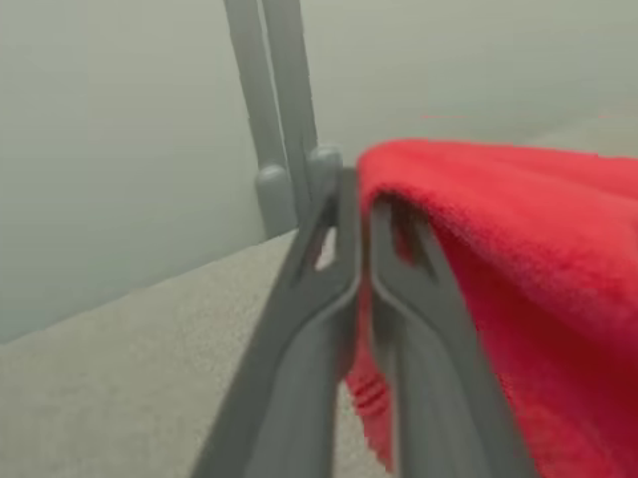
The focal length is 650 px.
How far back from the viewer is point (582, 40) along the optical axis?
801mm

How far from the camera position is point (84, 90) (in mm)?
590

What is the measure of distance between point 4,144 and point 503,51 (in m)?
0.56

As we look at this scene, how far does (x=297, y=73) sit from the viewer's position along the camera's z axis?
67.3 centimetres

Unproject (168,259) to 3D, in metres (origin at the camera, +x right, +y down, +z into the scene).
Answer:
(-0.165, 0.021, 0.732)

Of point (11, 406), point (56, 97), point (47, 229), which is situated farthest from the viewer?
point (47, 229)

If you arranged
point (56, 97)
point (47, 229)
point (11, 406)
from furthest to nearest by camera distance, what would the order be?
point (47, 229) → point (56, 97) → point (11, 406)

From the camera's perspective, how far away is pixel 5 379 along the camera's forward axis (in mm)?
403

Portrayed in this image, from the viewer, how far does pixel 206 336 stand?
0.41m

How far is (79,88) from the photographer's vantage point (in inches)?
23.09

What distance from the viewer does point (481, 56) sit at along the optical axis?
75.3cm

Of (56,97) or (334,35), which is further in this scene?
(334,35)

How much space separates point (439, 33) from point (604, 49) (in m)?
0.27

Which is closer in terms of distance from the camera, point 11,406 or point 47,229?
point 11,406

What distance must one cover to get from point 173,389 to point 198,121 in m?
0.34

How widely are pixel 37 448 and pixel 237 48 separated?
1.333 ft

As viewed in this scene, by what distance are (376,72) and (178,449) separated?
48.5cm

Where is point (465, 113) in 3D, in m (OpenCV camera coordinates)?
(0.184, -0.157, 0.793)

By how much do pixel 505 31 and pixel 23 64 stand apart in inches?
20.69

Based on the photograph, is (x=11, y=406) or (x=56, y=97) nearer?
(x=11, y=406)

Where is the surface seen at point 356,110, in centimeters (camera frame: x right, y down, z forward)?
(4.3, -14.6, 72.6)

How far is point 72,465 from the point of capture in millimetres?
345

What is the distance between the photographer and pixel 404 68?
0.72 meters
